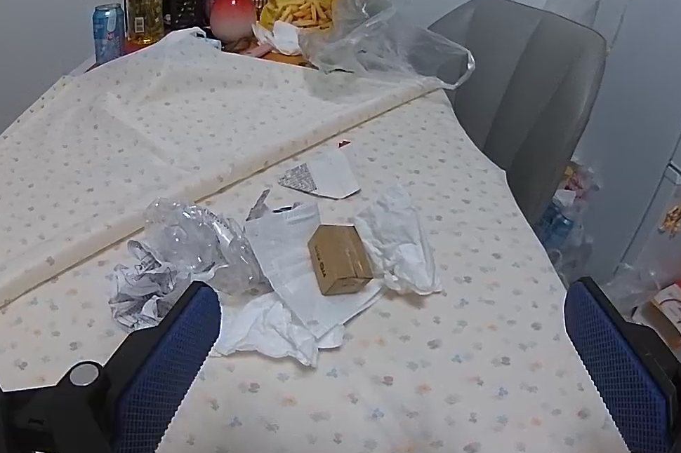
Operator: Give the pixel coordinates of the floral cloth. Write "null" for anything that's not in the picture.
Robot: <362, 444>
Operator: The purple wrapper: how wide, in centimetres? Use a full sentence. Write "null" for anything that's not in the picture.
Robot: null
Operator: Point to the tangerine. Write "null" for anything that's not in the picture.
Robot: null
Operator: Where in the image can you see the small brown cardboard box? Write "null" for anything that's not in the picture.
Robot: <341, 259>
